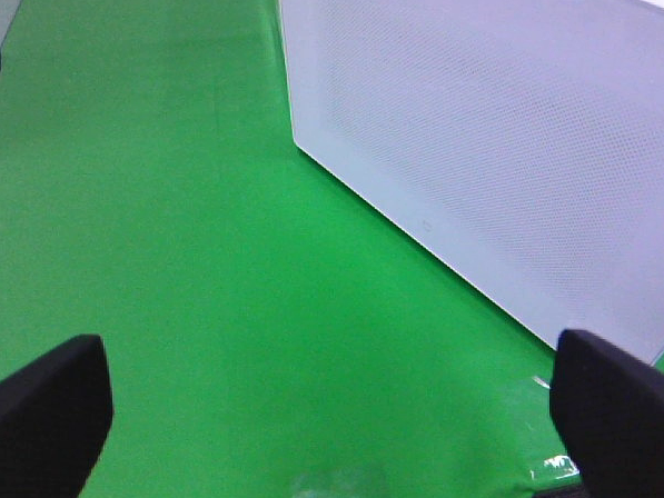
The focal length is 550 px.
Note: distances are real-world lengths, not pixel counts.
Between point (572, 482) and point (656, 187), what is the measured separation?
19.2 centimetres

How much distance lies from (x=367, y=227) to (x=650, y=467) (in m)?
0.391

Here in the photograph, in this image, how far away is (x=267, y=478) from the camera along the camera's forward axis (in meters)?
0.347

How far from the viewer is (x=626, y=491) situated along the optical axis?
3.85 inches

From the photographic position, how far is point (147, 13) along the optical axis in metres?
0.751

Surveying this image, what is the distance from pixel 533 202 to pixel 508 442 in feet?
0.506

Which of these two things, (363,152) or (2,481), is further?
(363,152)

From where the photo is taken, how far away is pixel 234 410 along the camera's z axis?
37.5cm

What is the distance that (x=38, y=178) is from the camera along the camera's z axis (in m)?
0.538

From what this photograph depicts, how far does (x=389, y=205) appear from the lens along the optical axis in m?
0.450

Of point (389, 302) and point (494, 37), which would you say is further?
point (389, 302)

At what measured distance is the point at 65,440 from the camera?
0.103 meters

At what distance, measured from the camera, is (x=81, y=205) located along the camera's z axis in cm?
51.1

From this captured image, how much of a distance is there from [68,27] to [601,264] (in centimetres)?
73.0

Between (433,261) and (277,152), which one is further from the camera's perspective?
(277,152)

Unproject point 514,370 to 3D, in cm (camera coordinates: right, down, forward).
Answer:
(12.6, 8.4, 38.6)

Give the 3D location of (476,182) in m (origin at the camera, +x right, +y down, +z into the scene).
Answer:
(0.091, -0.042, 0.346)

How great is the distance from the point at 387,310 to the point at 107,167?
319mm

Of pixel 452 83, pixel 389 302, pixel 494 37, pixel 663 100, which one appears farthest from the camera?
pixel 389 302

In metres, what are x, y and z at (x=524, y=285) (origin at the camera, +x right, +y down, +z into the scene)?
(0.126, 0.024, 0.362)

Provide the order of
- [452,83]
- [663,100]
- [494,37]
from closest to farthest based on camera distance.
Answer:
1. [663,100]
2. [494,37]
3. [452,83]

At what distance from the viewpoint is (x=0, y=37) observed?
0.721 m

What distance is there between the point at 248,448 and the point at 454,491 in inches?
5.11
